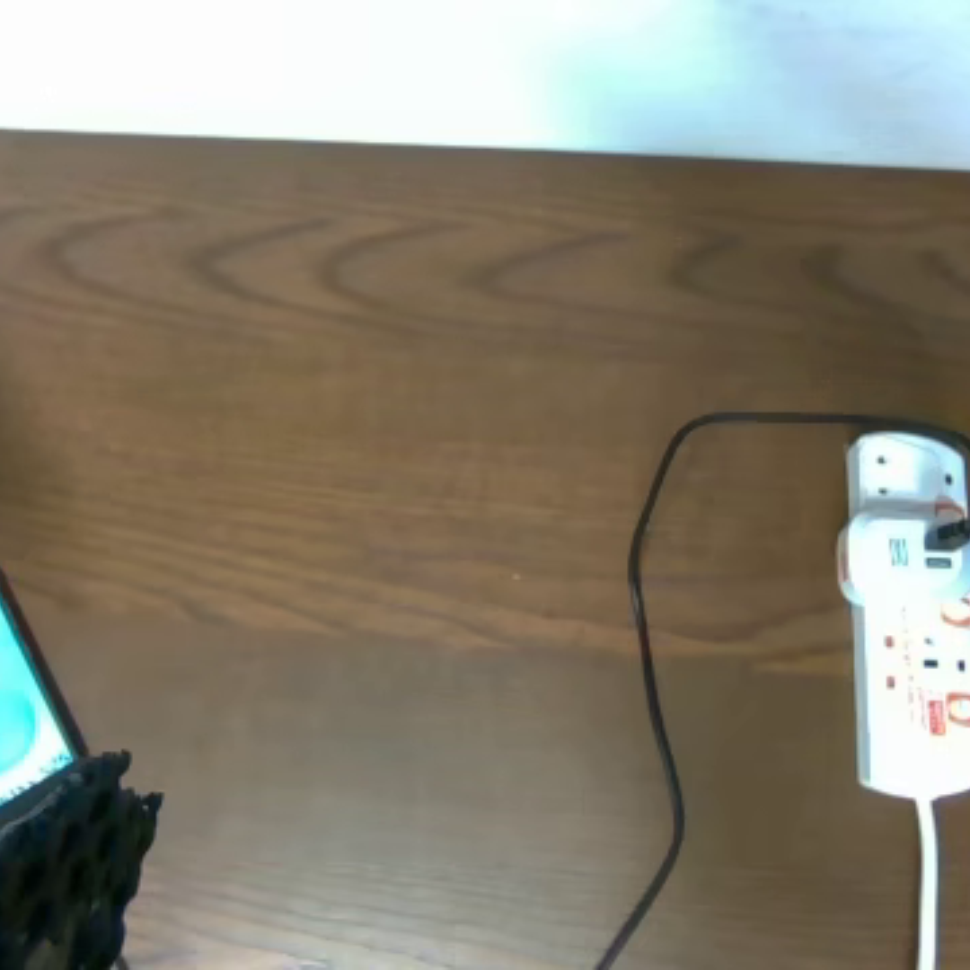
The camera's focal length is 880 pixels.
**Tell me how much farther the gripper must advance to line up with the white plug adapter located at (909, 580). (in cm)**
33.1 cm

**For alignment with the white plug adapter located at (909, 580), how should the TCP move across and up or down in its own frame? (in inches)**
right by 7.8 in, down by 6.7 in

